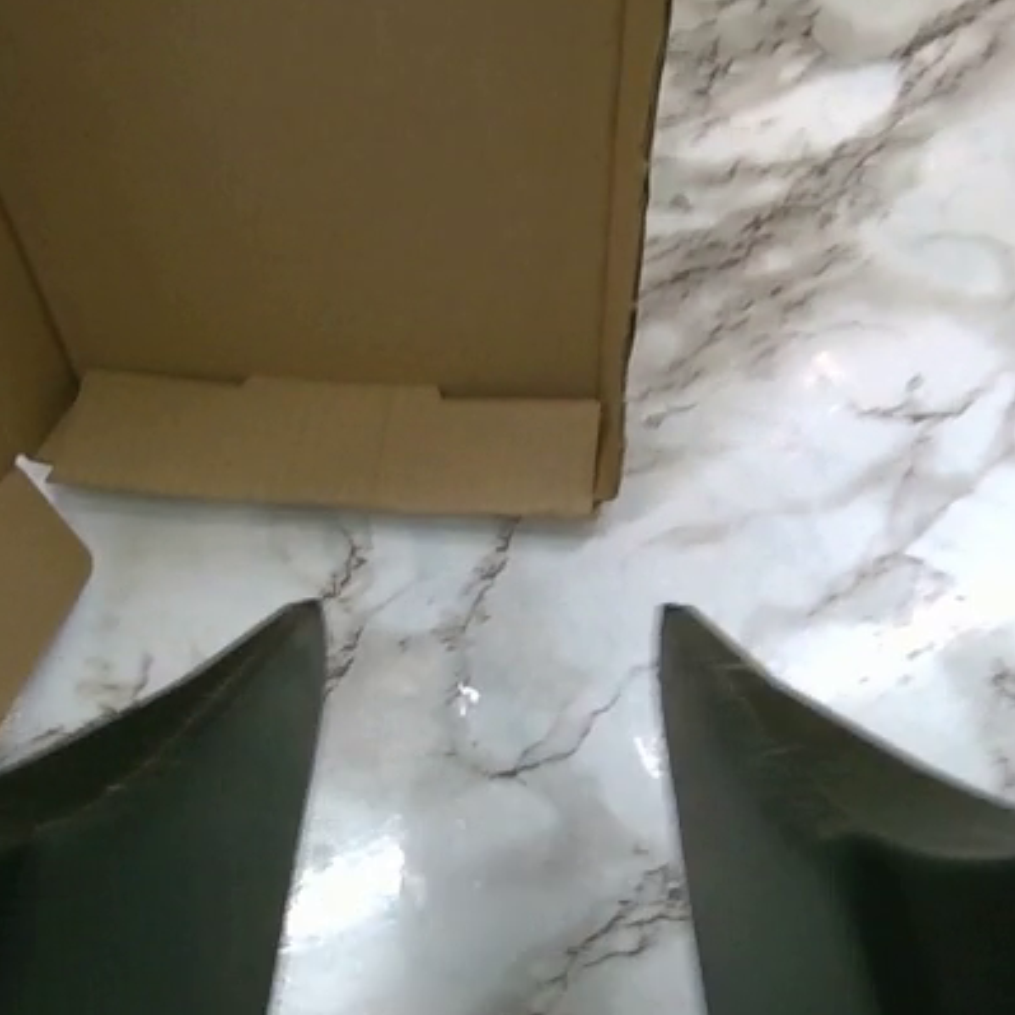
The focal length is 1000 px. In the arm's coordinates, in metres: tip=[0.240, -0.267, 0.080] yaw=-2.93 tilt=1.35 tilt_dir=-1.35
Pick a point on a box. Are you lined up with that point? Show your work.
Box: at (189, 189)
Going straight down, the gripper lands at: (508, 744)
Error right in the image ≈ -0.064 m
Error up in the image ≈ 0.098 m
Image right, in the arm's axes = (cos(yaw), sin(yaw)) = (cos(-2.93), sin(-2.93)) = (-0.978, -0.210)
Image up, in the arm's axes = (-sin(yaw), cos(yaw)) = (0.210, -0.978)
Move = error right × image right + error up × image up = -0.064 × (-0.978, -0.210) + 0.098 × (0.210, -0.978) = (0.083, -0.082) m
Target = tip + move = (0.240, -0.267) + (0.083, -0.082) = (0.323, -0.349) m
Distance to move = √(0.083² + (-0.082)²) = 0.117 m
Lined up (within 0.02 m)? 0.117 ≥ 0.02, so no
